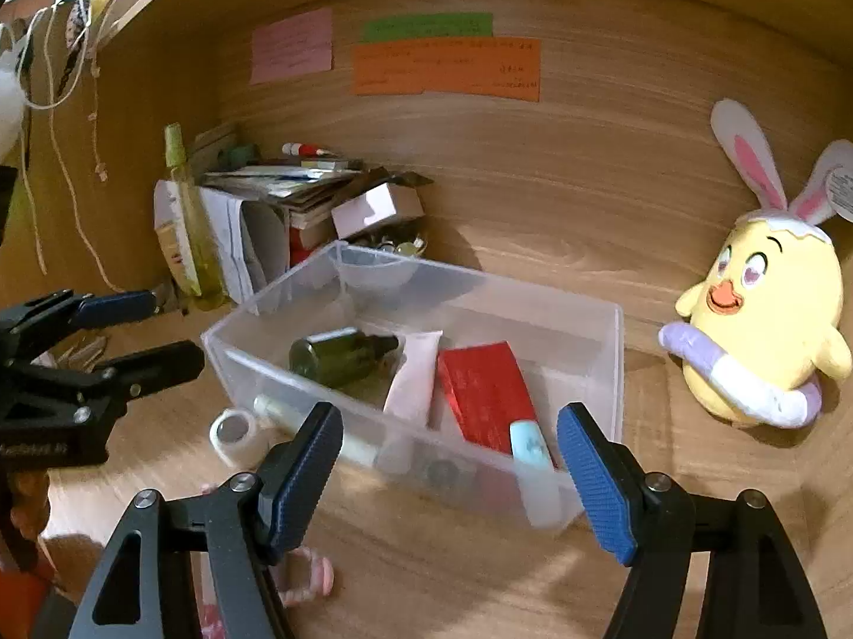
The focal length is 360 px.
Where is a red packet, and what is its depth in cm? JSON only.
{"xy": [484, 395], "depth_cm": 25.2}
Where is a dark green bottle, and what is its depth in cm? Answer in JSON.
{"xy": [336, 354], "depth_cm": 24.6}
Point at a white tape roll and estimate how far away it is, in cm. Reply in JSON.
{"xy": [236, 433], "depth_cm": 21.7}
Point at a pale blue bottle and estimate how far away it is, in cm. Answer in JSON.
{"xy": [531, 466], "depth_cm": 14.8}
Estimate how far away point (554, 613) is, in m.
0.14
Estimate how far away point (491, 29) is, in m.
0.27
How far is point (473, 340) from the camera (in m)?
0.32
